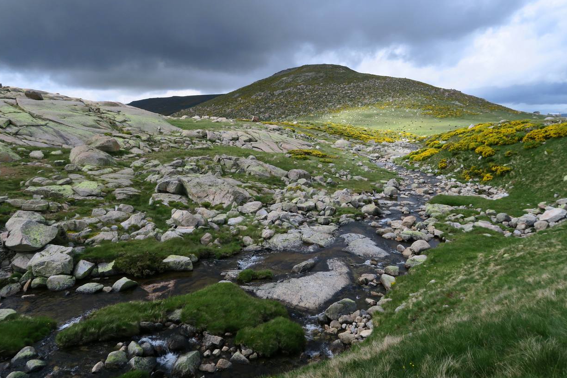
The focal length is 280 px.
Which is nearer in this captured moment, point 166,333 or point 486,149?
point 166,333

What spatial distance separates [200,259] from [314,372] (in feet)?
44.5

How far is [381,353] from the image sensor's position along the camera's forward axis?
22.0 ft

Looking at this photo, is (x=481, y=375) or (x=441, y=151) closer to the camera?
(x=481, y=375)

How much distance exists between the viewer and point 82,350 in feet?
35.8

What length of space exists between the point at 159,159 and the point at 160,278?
24863mm

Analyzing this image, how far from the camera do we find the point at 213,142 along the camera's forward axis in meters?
51.4

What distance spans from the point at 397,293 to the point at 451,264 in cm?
419

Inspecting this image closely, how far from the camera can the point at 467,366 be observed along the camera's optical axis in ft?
16.3

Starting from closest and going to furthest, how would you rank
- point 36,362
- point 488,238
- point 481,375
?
point 481,375
point 36,362
point 488,238

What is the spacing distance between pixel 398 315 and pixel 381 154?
5512 centimetres

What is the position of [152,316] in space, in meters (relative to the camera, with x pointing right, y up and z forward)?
(-5.96, -5.78, 12.59)

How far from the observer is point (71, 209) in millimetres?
22779

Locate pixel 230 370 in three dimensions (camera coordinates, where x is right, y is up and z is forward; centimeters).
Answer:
(-194, -669, 1024)

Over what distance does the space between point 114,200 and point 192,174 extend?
8.62 m

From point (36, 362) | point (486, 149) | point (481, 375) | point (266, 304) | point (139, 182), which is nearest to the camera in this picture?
point (481, 375)

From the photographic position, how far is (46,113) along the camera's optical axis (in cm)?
4462

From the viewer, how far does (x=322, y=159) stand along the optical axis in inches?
1890

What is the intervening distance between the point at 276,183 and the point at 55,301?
24.9 m

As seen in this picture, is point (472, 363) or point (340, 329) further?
point (340, 329)

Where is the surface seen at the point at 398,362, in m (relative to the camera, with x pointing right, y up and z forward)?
(2.43, -3.67, 5.91)

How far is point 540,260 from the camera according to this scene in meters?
13.2

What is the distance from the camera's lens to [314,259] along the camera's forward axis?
19.1m
